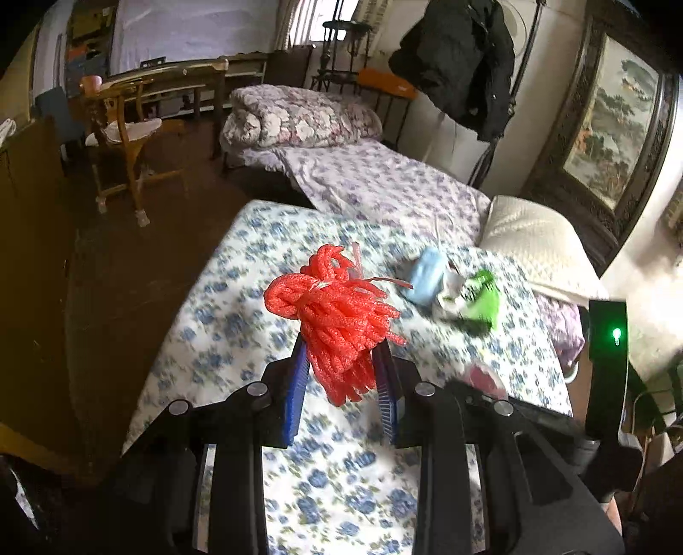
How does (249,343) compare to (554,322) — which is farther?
(554,322)

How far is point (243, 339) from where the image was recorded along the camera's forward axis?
0.225 metres

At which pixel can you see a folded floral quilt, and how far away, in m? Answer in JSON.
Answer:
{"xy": [299, 115], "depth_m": 1.033}

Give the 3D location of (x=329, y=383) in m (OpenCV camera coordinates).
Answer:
(-0.006, 0.056, 0.127)

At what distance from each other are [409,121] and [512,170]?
0.791m

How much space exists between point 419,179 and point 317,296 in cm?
113.9

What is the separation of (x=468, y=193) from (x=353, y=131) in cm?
67.6

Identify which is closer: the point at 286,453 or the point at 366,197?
the point at 286,453

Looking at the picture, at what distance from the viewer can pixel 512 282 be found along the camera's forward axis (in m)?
0.375

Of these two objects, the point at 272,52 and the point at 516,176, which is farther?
the point at 272,52

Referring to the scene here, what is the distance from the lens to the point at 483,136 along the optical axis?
914 millimetres

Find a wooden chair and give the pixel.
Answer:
(124, 141)

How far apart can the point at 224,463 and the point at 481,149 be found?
160.8 centimetres

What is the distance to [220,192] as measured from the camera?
52.08 inches

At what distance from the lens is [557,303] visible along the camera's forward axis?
0.497m

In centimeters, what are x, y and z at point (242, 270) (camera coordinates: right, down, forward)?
(-11.2, -0.4, 28.2)

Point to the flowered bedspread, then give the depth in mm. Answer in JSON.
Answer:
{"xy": [222, 299], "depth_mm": 249}

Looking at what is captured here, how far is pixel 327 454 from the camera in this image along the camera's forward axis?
0.168m

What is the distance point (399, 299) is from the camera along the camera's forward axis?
0.300m

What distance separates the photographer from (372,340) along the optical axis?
0.125m
